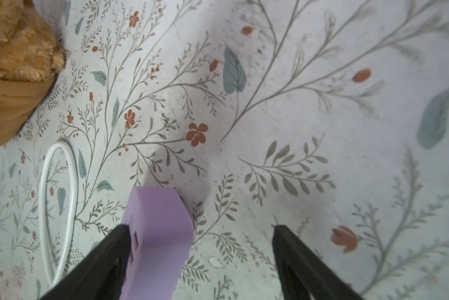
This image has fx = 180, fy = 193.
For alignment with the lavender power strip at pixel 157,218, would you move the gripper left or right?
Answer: left
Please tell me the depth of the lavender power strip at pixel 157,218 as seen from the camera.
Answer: 11.0 centimeters
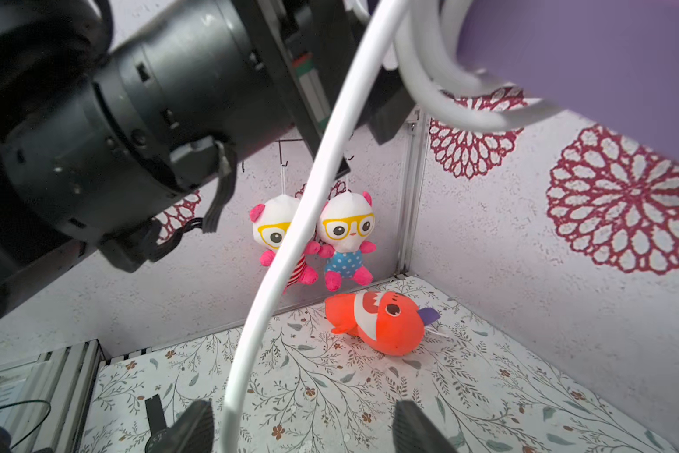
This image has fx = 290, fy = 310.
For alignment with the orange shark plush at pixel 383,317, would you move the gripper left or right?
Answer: right
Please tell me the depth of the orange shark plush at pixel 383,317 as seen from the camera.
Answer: 47.5 centimeters
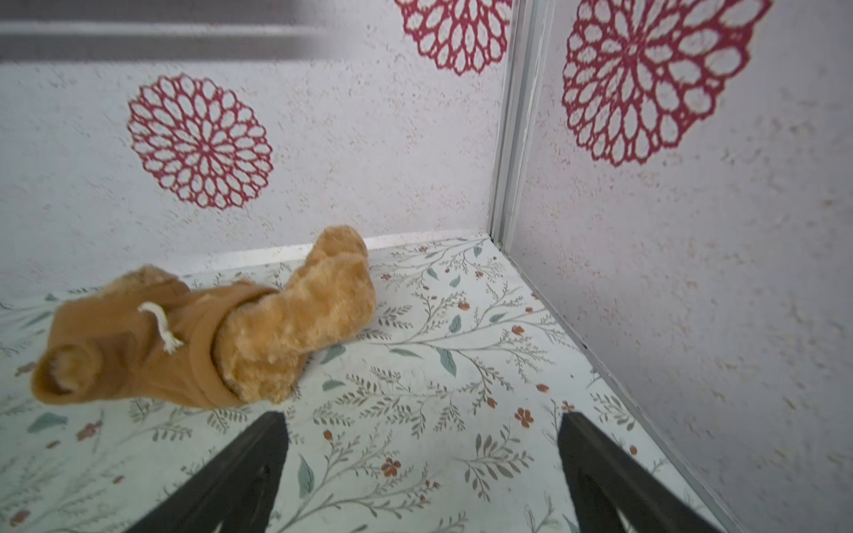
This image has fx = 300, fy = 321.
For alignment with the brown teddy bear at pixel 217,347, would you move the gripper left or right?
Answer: left
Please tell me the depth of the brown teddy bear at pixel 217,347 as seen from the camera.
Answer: 25.1 centimeters
